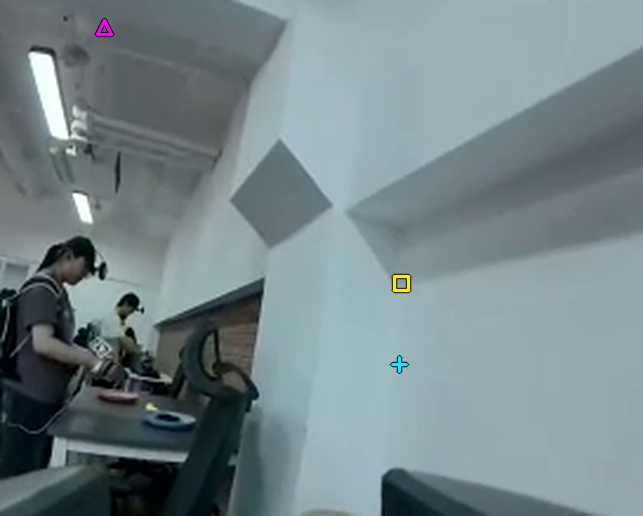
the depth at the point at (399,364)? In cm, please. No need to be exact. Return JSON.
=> {"result_cm": 79}
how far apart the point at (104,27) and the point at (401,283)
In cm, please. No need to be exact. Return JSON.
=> {"result_cm": 263}
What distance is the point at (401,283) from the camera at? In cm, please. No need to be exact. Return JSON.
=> {"result_cm": 86}
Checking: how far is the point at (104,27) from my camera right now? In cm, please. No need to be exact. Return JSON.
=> {"result_cm": 200}
